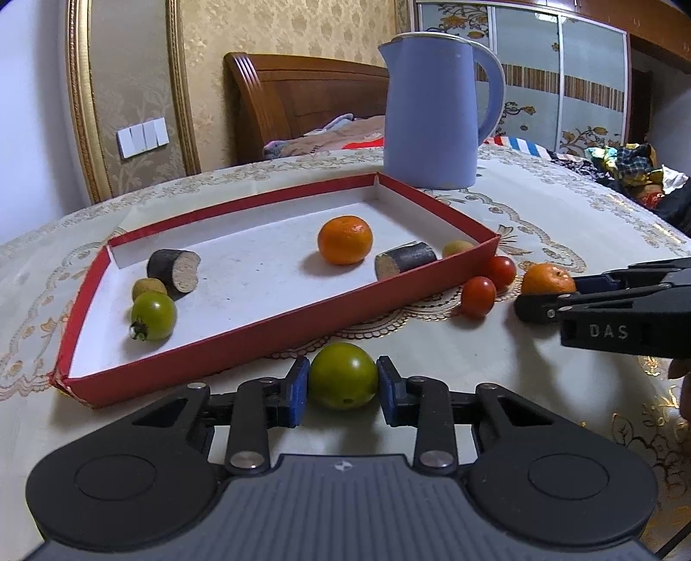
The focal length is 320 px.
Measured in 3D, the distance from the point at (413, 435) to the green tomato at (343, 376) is 48 mm.
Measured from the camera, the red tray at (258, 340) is 172 mm away.
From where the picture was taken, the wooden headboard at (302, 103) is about 1310 mm away.
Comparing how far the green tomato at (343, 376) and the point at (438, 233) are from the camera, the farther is the point at (438, 233).
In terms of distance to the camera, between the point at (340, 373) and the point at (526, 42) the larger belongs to the point at (526, 42).
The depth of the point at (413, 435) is 143 mm.
